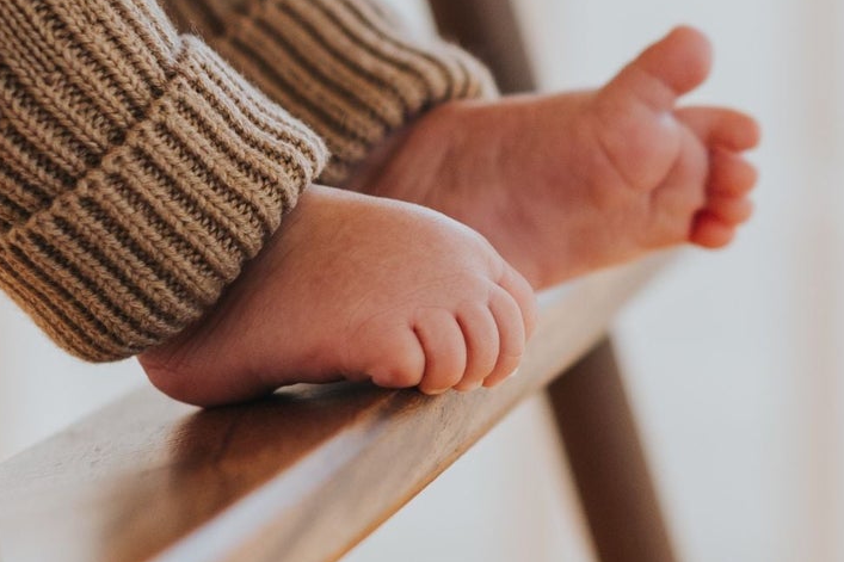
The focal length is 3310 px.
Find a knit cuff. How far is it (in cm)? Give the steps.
Pixel: (158, 214)
Edges: (41, 321), (282, 111)
Size in the image = sqrt((282 - 41)^2 + (321 - 111)^2) = 320 px
Real size: about 7.9 cm
Depth = focal length * real size / size in the image = 3310 * 7.9 / 320 = 81.7 cm
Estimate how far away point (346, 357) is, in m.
0.81
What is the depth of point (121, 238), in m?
0.81
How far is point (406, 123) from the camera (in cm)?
95.2
